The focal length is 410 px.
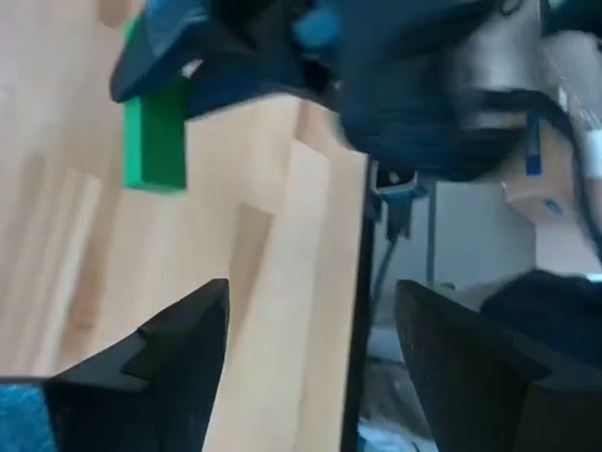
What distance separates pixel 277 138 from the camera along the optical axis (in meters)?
0.33

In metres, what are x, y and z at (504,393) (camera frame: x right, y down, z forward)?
(0.033, 0.027, 0.066)

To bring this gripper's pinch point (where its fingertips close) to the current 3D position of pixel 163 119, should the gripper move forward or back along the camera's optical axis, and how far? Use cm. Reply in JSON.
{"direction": "forward", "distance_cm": 7.4}

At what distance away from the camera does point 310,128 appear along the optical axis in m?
0.36

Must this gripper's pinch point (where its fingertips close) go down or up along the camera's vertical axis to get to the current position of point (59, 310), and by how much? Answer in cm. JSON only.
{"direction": "down", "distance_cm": 2.5}

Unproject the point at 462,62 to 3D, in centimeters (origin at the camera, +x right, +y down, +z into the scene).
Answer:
(4.5, -4.5, 11.4)

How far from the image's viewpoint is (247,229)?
0.30m

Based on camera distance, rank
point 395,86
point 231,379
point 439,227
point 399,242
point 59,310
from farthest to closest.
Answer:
1. point 439,227
2. point 399,242
3. point 231,379
4. point 59,310
5. point 395,86

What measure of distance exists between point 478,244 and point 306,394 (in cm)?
264.3

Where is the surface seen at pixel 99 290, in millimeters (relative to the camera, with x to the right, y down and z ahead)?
(-114, 36, 223)

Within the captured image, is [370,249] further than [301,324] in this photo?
Yes

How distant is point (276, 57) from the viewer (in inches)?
6.66

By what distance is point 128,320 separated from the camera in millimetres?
232

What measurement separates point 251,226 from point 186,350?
0.766 ft

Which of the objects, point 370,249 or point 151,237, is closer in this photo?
point 151,237

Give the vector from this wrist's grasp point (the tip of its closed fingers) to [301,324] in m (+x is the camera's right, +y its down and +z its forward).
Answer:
(-0.005, 0.058, 0.211)

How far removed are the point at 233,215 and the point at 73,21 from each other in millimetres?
153

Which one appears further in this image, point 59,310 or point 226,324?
point 59,310

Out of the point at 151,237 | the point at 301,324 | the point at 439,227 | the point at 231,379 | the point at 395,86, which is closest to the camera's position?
the point at 395,86

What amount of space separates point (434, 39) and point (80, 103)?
0.658ft

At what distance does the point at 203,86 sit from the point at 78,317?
140 millimetres

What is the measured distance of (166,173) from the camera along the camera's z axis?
18.3 cm

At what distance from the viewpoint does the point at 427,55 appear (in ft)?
0.39

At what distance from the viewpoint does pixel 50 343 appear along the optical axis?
203 millimetres

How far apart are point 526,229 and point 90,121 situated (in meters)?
3.62

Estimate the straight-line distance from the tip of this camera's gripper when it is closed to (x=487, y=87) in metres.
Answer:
0.07

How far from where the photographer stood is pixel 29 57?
213mm
